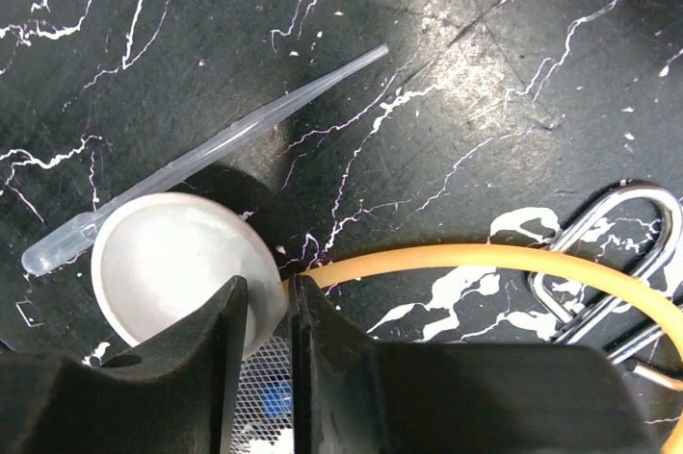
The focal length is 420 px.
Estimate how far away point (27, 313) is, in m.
0.185
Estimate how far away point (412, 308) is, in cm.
15.3
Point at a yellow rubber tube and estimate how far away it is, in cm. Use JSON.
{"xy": [497, 258], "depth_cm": 13.3}
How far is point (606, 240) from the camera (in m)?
0.132
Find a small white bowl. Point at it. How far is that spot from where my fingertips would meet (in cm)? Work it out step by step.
Where the fingertips would meet: at (266, 283), depth ≈ 14.9 cm
Small white bowl: at (170, 260), depth ≈ 15.6 cm
Ahead = object depth − fingertip depth = 15.6 − 14.9 = 0.7 cm
Right of the fingertips ≈ -3.6 cm
Down from the fingertips ≈ -0.8 cm
Total distance = √(ahead² + right² + down²) = √(0.7² + (-3.6)² + (-0.8)²) = 3.8 cm
